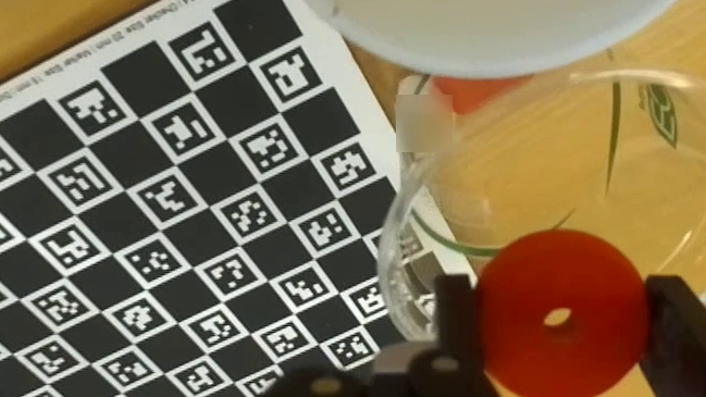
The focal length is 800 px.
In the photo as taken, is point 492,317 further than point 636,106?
No

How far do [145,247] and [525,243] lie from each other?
0.169 m

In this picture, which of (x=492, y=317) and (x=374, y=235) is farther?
(x=374, y=235)

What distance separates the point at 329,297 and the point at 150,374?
0.080 meters

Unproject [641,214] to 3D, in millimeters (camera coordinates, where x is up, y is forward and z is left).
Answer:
(-6, 307, -114)

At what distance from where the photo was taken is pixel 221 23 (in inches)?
9.75

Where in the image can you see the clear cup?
[659, 116]

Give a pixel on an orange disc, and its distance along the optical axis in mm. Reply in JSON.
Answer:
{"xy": [566, 360], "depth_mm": 161}

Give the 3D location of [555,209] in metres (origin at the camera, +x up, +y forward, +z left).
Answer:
(-0.004, 0.304, -0.078)

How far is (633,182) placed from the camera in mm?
300

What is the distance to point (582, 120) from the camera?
28.5cm

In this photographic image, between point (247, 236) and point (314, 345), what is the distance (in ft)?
0.203

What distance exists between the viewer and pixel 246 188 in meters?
0.281

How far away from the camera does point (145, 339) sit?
31.7 cm

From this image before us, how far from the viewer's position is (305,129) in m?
0.271

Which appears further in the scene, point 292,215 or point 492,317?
point 292,215

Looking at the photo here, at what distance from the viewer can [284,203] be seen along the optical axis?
0.939 feet

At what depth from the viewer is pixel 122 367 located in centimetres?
32.4

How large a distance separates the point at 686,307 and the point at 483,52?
61mm
